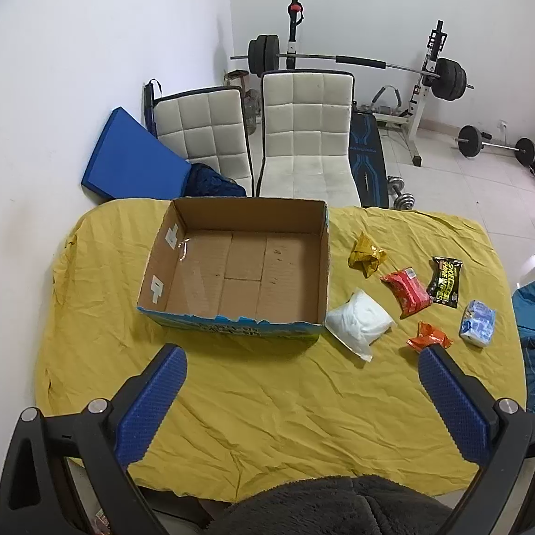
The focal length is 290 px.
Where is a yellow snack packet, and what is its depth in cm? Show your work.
Position in the image: (367, 253)
Edges: (353, 246), (378, 266)
Apparent span = √((378 − 353)² + (266 − 246)²) = 32 px
Actual span ≈ 6.7 cm
Distance = focal length × actual span ÷ apparent span = 290 × 6.7 ÷ 32 = 60.7 cm
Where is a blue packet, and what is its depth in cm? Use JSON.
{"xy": [478, 322], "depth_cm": 50.9}
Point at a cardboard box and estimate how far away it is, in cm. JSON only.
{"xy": [238, 266], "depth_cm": 58.9}
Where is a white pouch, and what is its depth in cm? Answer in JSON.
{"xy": [359, 320], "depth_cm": 49.4}
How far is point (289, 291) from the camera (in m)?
0.563
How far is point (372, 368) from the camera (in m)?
0.492
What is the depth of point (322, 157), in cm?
125.6
